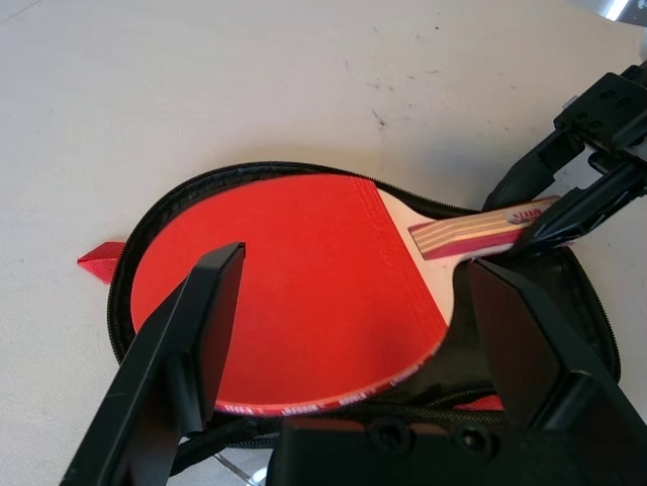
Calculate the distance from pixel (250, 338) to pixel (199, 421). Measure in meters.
0.111 m

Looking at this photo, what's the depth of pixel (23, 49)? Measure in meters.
0.348 m

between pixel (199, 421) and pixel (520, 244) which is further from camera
Pixel (520, 244)

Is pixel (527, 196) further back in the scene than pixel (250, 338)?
Yes

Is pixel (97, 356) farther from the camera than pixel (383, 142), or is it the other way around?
Pixel (383, 142)

